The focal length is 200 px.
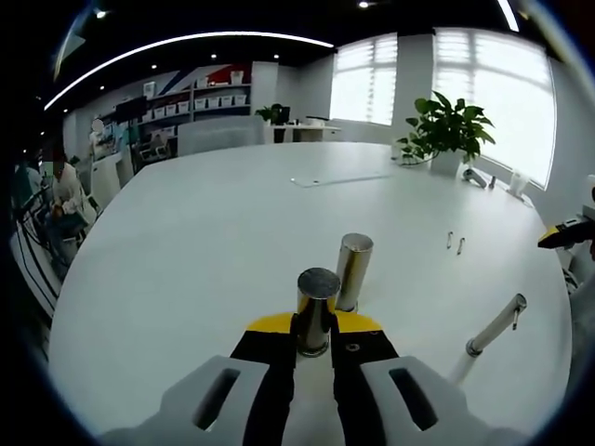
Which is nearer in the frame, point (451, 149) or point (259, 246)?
point (259, 246)

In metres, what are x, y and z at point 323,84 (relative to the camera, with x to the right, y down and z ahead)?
(0.293, -3.182, 3.544)

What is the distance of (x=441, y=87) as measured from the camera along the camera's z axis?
1.654 metres

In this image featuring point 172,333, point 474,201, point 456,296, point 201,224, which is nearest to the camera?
point 172,333

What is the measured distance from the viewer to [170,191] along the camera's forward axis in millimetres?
337

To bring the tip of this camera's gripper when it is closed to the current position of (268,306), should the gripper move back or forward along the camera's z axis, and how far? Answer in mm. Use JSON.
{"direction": "forward", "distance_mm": 29}

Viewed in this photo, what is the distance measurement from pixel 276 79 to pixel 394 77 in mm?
3167

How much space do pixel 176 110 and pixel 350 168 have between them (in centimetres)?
488.7

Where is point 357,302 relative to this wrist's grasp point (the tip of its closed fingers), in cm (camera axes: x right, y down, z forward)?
(3.5, 0.4, 3.6)

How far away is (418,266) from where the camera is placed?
192 millimetres

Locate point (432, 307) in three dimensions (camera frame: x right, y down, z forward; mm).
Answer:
(111, 73, 143)

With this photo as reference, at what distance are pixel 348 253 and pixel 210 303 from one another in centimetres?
11.7

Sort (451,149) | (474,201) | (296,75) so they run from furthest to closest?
(296,75) → (451,149) → (474,201)

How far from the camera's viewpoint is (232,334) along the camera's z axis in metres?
0.118

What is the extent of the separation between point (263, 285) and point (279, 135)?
3558 mm

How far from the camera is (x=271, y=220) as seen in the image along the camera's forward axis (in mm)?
256

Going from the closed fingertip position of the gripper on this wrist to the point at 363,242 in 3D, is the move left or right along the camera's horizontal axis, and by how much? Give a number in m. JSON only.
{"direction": "right", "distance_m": 0.028}

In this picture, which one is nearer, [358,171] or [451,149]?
[358,171]

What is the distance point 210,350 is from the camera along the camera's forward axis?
10.3cm

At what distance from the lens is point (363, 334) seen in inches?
3.09

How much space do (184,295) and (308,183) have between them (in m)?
0.305

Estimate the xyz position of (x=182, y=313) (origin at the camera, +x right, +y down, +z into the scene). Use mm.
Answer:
(-104, 70, 123)

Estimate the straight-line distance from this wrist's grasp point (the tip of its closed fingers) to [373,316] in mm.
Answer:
53

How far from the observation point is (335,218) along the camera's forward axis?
0.270 m

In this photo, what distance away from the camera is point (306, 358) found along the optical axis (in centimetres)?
10.9

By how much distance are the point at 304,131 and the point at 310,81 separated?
1.892 metres
